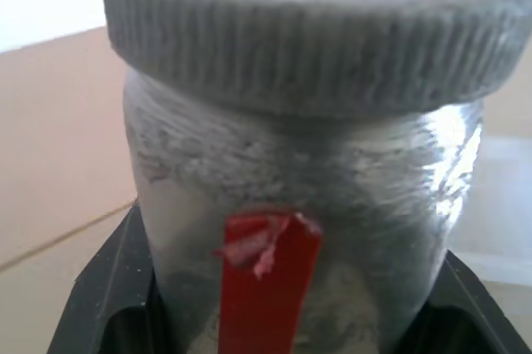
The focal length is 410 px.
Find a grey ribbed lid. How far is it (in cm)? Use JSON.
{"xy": [290, 51], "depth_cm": 4.6}
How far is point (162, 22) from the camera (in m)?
0.050
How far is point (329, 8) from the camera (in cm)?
4.4
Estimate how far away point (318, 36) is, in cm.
4.5
